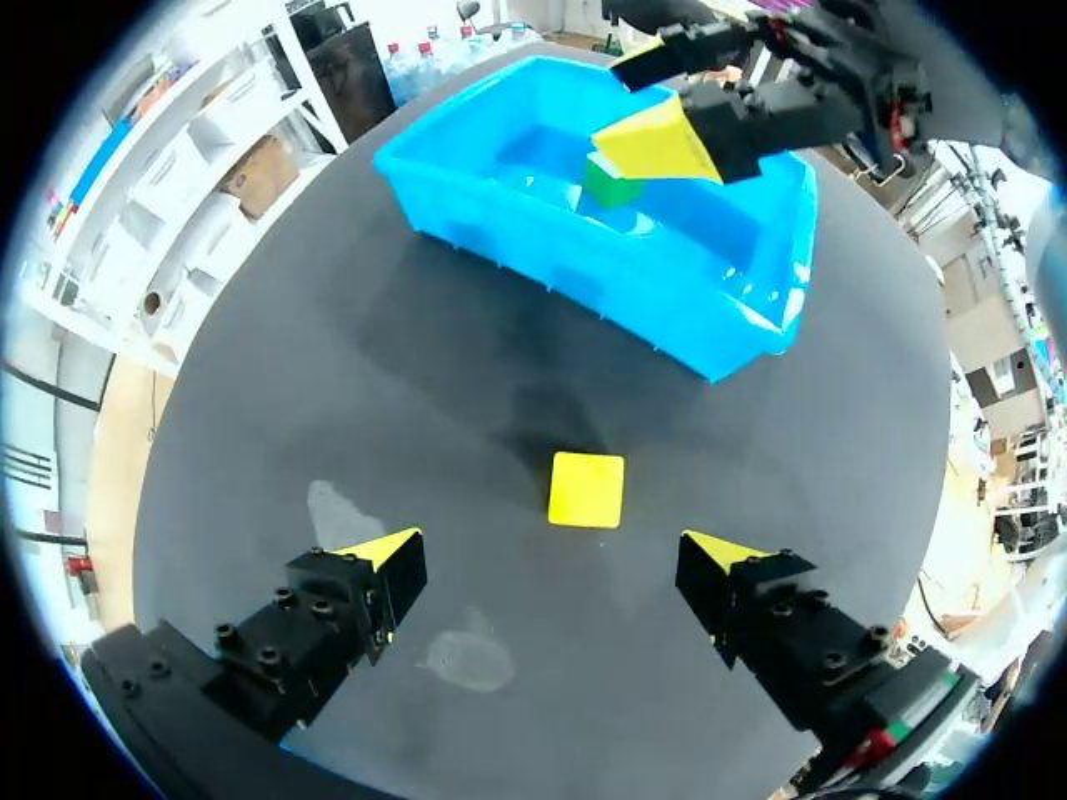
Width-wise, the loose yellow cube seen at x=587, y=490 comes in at 3 cm.
